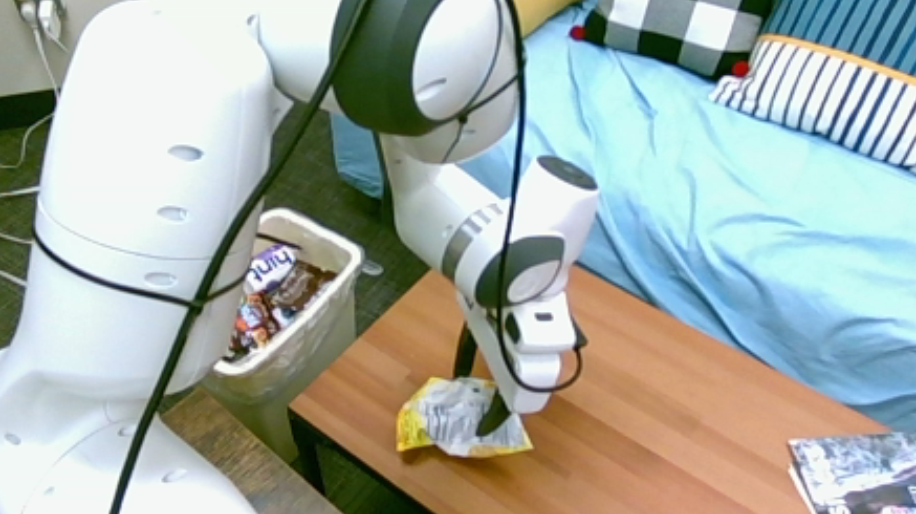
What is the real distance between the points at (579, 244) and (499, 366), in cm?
17.0
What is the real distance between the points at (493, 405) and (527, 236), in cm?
26.1
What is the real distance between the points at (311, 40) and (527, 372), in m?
0.528
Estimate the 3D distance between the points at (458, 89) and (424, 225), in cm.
39.2
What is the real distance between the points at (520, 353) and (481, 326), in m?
0.115
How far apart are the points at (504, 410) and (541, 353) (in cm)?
11.3
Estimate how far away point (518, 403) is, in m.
0.880
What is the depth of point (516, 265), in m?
0.762
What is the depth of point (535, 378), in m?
0.866
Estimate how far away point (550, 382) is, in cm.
87.6
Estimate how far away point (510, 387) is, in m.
0.896
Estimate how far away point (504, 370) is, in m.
0.911
